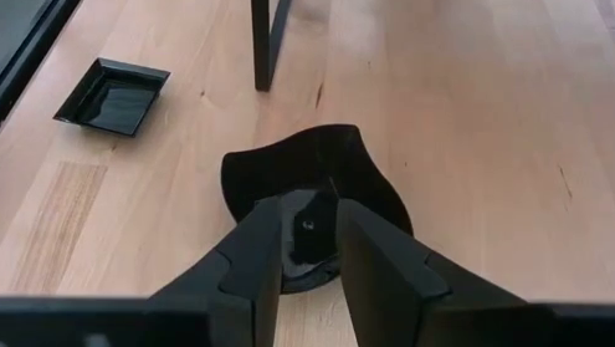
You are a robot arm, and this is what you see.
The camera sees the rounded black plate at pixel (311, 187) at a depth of 9.0 inches.
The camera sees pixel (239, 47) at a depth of 12.9 inches.
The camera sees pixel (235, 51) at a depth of 12.8 inches.
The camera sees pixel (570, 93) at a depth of 12.5 inches.
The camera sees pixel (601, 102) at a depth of 12.4 inches.
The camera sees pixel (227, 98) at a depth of 11.7 inches.
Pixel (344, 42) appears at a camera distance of 13.2 inches.
